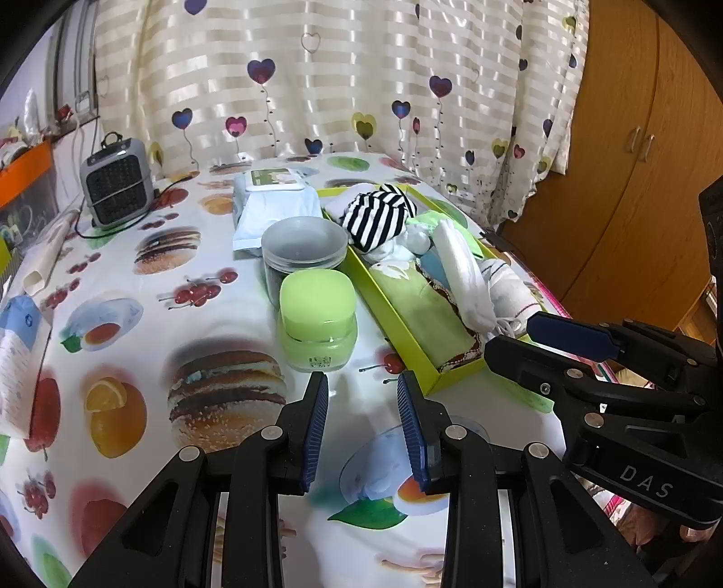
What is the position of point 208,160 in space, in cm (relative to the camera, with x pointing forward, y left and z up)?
(48.0, 33.3, 32.1)

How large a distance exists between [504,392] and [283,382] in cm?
17.7

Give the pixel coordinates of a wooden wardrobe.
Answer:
(633, 158)

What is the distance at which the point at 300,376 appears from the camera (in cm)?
19.7

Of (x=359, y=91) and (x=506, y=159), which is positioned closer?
(x=359, y=91)

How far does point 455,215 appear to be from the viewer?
41.3cm

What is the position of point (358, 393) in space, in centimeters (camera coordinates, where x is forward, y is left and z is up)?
(19.4, 0.2, -6.2)

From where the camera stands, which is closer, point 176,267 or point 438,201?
point 176,267

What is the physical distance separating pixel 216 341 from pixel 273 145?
1.796 feet

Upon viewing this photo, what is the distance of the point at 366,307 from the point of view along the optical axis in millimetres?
252

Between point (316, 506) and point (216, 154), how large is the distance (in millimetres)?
637

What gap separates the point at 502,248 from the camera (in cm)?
36.5

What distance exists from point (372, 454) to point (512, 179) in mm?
978

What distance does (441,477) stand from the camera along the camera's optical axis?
0.065m

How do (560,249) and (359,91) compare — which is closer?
(359,91)

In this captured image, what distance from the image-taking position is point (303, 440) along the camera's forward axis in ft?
0.249

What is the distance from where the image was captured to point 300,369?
19.4 centimetres

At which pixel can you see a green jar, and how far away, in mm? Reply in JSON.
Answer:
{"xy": [317, 318], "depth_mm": 160}

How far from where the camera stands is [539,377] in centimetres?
8.9
